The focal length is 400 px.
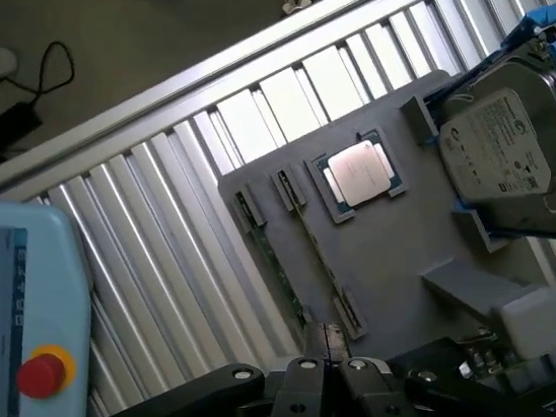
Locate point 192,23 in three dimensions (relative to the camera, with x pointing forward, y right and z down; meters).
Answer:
(1.174, -0.247, -0.534)

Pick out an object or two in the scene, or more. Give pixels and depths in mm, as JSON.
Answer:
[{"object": "red button", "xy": [43, 370], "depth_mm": 285}, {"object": "slatted table", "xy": [158, 226], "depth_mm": 337}, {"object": "grey holder tray", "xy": [393, 267], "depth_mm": 319}, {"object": "ram", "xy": [274, 265], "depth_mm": 313}, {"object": "loose processor chip", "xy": [360, 172], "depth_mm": 306}]

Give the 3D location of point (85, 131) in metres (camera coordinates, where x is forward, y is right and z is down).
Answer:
(0.336, -0.159, -0.064)

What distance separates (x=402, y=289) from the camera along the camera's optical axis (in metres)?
0.319

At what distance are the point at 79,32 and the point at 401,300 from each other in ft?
4.139

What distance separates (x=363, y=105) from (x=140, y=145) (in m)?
0.187

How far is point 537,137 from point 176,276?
0.274 m

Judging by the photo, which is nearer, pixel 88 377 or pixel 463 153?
pixel 463 153

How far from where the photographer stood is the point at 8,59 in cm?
120.3

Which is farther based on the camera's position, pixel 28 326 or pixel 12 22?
pixel 12 22

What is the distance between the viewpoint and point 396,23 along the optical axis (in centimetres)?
32.6

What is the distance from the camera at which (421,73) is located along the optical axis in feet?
1.064

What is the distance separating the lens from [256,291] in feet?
1.089

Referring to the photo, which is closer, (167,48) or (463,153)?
(463,153)

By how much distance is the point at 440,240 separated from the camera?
0.317 meters

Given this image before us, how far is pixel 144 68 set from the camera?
1187 mm

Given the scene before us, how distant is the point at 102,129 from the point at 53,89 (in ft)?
3.458

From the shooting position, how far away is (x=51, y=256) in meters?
0.304
